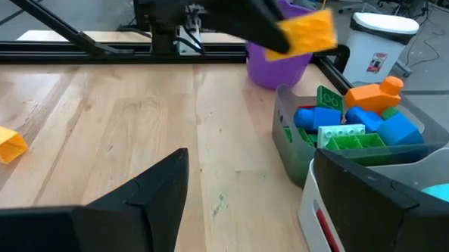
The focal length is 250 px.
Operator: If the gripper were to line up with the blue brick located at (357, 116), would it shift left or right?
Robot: Right.
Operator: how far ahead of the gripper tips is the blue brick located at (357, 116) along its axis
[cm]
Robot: 22.6 cm.
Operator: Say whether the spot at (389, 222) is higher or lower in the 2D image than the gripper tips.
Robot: Lower.
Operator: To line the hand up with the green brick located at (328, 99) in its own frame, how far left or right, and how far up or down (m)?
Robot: 0.133 m to the right, 0.046 m down.
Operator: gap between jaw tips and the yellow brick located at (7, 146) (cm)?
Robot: 36.0 cm.
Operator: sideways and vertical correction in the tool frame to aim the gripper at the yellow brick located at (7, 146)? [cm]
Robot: 29.6 cm to the left, 8.9 cm down.
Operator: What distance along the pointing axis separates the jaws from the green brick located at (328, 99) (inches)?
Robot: 9.8 in.
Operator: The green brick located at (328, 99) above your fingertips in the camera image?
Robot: Yes.
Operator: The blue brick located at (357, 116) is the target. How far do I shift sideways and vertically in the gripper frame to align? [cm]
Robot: 16.8 cm to the right, 6.3 cm down.
